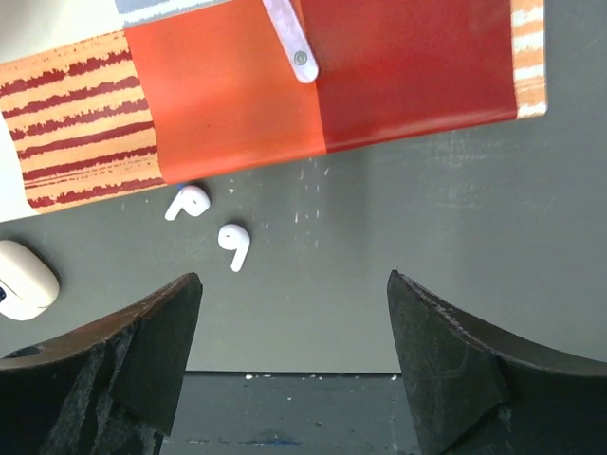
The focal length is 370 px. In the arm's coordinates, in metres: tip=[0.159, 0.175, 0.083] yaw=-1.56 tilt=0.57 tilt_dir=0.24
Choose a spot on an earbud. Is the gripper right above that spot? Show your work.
Earbud: at (232, 239)
Where the gripper would land: (314, 224)
Error right in the picture ~ -0.047 m
Error up in the picture ~ -0.008 m
Picture right, in the arm's axes = (cos(yaw), sin(yaw)) = (cos(-1.56), sin(-1.56)) = (0.011, -1.000)
Picture up, in the arm's axes = (-sin(yaw), cos(yaw)) = (1.000, 0.011)
Move = error right * picture right + error up * picture up = -0.047 * (0.011, -1.000) + (-0.008) * (1.000, 0.011) = (-0.009, 0.047) m
Goal = tip + move = (0.159, 0.175) + (-0.009, 0.047) = (0.150, 0.222) m
Distance to move = sqrt((-0.009)**2 + 0.047**2) = 0.048 m
Lined up (within 0.02 m)? 0.048 >= 0.02, so no
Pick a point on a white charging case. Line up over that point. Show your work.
White charging case: at (28, 284)
Where the gripper would land: (314, 224)
Error right in the picture ~ -0.182 m
Error up in the picture ~ -0.044 m
Picture right, in the arm's axes = (cos(yaw), sin(yaw)) = (cos(-1.56), sin(-1.56)) = (0.011, -1.000)
Picture up, in the arm's axes = (-sin(yaw), cos(yaw)) = (1.000, 0.011)
Move = error right * picture right + error up * picture up = -0.182 * (0.011, -1.000) + (-0.044) * (1.000, 0.011) = (-0.046, 0.182) m
Goal = tip + move = (0.159, 0.175) + (-0.046, 0.182) = (0.113, 0.357) m
Distance to move = sqrt((-0.046)**2 + 0.182**2) = 0.188 m
Lined up before moving (within 0.02 m)? 0.188 >= 0.02, so no
